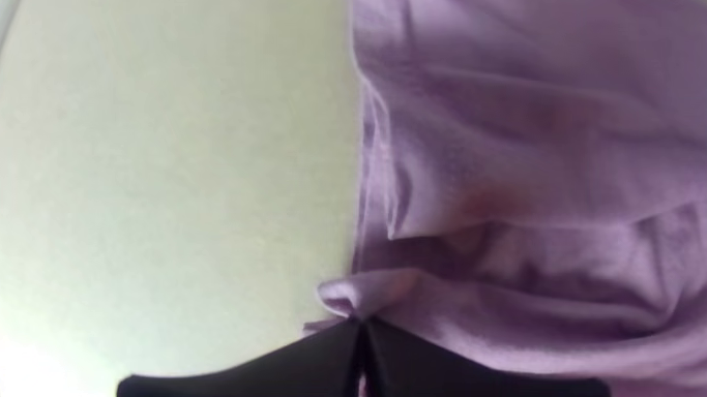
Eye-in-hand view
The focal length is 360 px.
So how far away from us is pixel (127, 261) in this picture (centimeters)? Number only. 13.4
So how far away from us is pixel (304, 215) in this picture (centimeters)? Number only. 13.0
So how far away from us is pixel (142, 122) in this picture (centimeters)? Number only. 13.9
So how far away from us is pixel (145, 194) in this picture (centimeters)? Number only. 13.6
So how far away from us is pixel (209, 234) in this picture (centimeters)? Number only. 13.2
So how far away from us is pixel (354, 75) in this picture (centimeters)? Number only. 13.4
